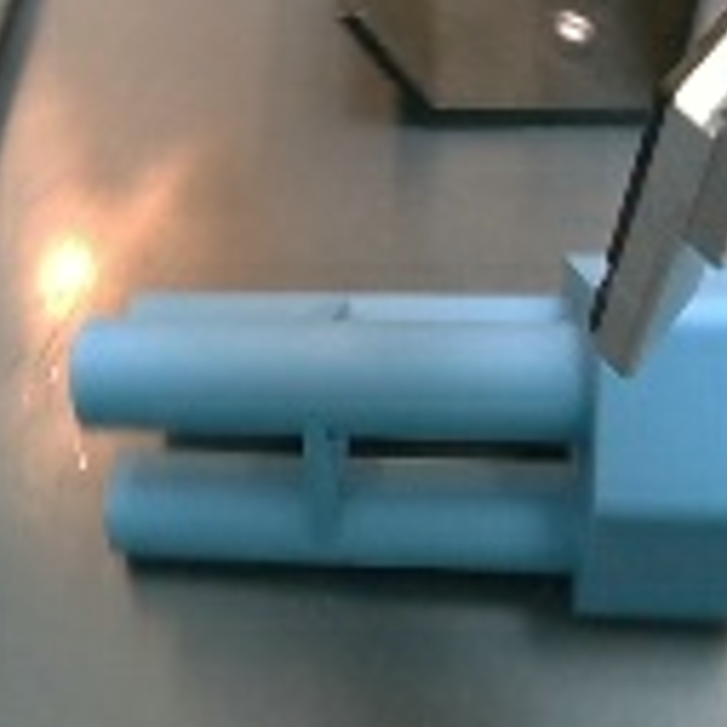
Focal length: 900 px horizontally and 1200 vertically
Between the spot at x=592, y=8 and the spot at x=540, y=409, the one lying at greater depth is the spot at x=592, y=8.
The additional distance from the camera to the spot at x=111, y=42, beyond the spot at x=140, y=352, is 11.7 centimeters.
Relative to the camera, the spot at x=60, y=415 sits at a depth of 24.5 centimeters.
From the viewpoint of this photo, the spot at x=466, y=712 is 20.8 centimeters away.
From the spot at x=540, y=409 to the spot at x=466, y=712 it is 5.9 centimeters.
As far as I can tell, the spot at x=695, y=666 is 21.0 centimeters from the camera.
